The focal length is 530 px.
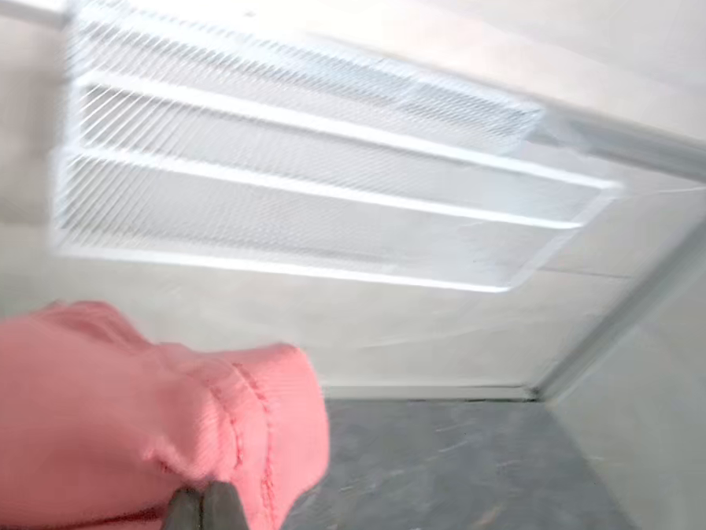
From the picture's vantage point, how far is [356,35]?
444 millimetres

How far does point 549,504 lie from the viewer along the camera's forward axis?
2.676 feet

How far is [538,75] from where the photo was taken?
561mm

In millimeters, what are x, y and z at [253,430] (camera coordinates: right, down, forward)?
(-20, 31, 106)

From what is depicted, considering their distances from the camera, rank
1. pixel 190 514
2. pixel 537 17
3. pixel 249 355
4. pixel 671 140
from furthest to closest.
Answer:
pixel 671 140 > pixel 537 17 > pixel 249 355 > pixel 190 514

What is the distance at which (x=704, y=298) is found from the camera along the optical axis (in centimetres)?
90.3

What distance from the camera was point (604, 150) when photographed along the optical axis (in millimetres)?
678

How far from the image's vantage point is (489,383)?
38.21 inches

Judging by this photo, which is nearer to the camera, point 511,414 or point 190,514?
point 190,514

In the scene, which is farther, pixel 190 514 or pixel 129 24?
pixel 129 24

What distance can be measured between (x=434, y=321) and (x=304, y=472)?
0.688 metres

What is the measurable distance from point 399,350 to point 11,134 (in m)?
0.590

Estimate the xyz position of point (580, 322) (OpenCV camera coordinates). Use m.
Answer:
(0.326, 0.077, 0.945)

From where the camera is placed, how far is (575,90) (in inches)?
23.44

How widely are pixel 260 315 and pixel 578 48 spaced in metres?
0.411

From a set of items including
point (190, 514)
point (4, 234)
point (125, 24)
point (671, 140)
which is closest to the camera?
point (190, 514)

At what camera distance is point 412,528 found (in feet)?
2.191

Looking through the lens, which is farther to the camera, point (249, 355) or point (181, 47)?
point (181, 47)

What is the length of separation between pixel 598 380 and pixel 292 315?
22.63 inches

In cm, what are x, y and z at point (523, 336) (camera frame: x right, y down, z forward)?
(23.9, 9.7, 91.1)

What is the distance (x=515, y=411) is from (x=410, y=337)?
232mm

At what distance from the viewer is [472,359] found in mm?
903

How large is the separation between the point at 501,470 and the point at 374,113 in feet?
1.765
